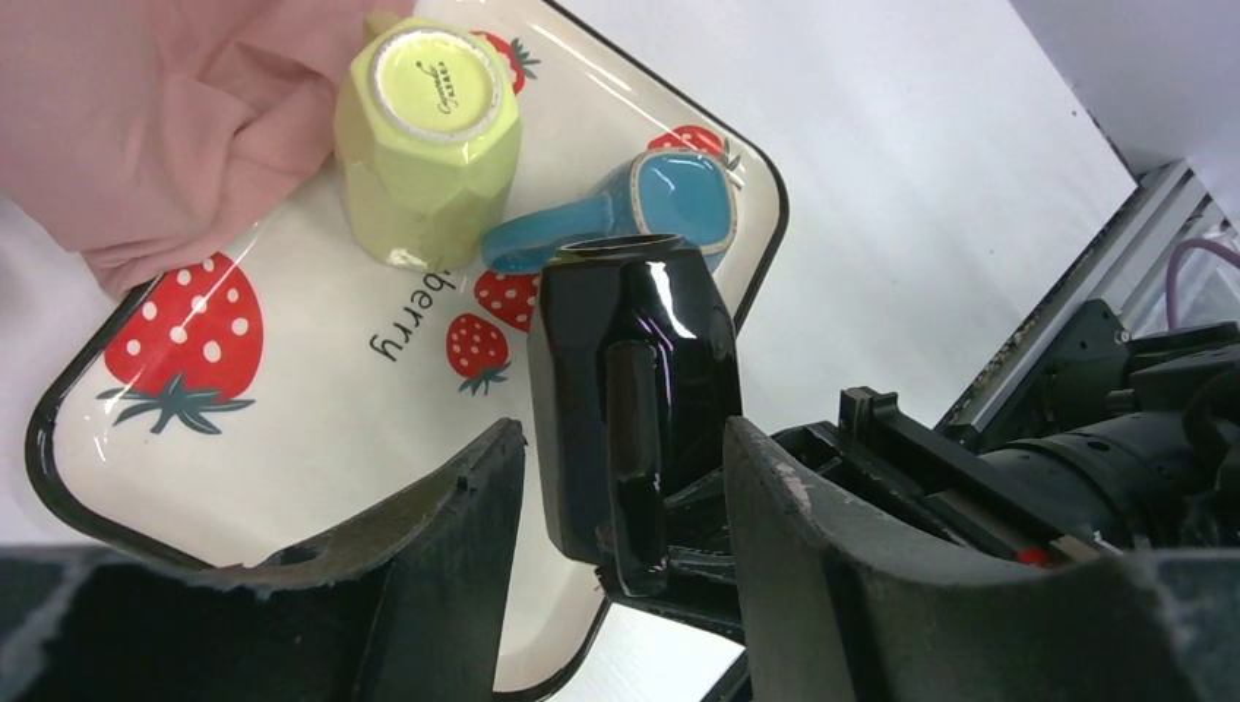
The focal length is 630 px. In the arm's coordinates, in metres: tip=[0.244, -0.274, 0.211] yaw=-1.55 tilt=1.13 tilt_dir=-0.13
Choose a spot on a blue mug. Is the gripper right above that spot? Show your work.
Blue mug: pixel (664, 196)
Going straight down, the gripper lands at: (569, 449)
Gap right in the picture: about 0.048 m
Gap up in the picture: about 0.112 m
Picture right, in the arm's axes = (cos(yaw), sin(yaw)) = (cos(-1.55), sin(-1.55)) = (0.021, -1.000)
Picture up, in the arm's axes = (-sin(yaw), cos(yaw)) = (1.000, 0.021)
Move = gap right * picture right + gap up * picture up = 0.048 * (0.021, -1.000) + 0.112 * (1.000, 0.021) = (0.113, -0.046) m
New position = tip + move = (0.244, -0.274) + (0.113, -0.046) = (0.357, -0.320) m
Distance to move = sqrt(0.113^2 + (-0.046)^2) = 0.122 m
Lined up (within 0.02 m)? 0.122 >= 0.02, so no
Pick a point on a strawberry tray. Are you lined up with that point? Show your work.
Strawberry tray: pixel (272, 388)
Going straight down, the gripper lands at: (569, 449)
Gap right in the picture: about -0.114 m
Gap up in the picture: about 0.037 m
Picture right, in the arm's axes = (cos(yaw), sin(yaw)) = (cos(-1.55), sin(-1.55)) = (0.021, -1.000)
Picture up, in the arm's axes = (-sin(yaw), cos(yaw)) = (1.000, 0.021)
Move = gap right * picture right + gap up * picture up = -0.114 * (0.021, -1.000) + 0.037 * (1.000, 0.021) = (0.035, 0.115) m
New position = tip + move = (0.244, -0.274) + (0.035, 0.115) = (0.279, -0.159) m
Distance to move = sqrt(0.035^2 + 0.115^2) = 0.120 m
Lined up (within 0.02 m)? 0.120 >= 0.02, so no
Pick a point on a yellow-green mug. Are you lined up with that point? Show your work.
Yellow-green mug: pixel (427, 120)
Going straight down, the gripper lands at: (569, 449)
Gap right in the picture: about -0.050 m
Gap up in the picture: about 0.123 m
Picture right, in the arm's axes = (cos(yaw), sin(yaw)) = (cos(-1.55), sin(-1.55)) = (0.021, -1.000)
Picture up, in the arm's axes = (-sin(yaw), cos(yaw)) = (1.000, 0.021)
Move = gap right * picture right + gap up * picture up = -0.050 * (0.021, -1.000) + 0.123 * (1.000, 0.021) = (0.122, 0.053) m
New position = tip + move = (0.244, -0.274) + (0.122, 0.053) = (0.366, -0.221) m
Distance to move = sqrt(0.122^2 + 0.053^2) = 0.133 m
Lined up (within 0.02 m)? 0.133 >= 0.02, so no
